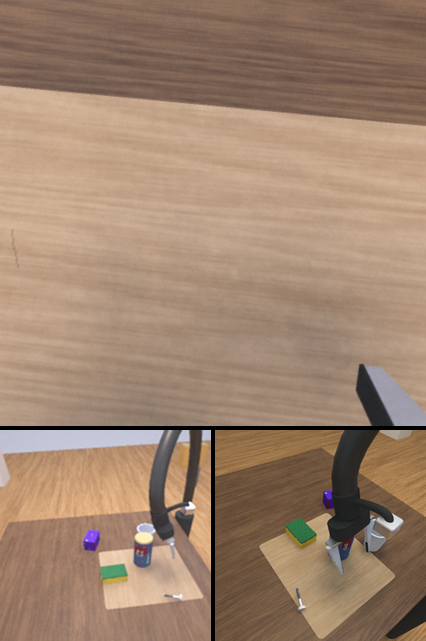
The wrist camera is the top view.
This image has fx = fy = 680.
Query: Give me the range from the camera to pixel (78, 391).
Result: approx. 228 millimetres
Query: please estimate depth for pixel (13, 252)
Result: approx. 228 millimetres
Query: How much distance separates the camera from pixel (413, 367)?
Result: approx. 230 millimetres
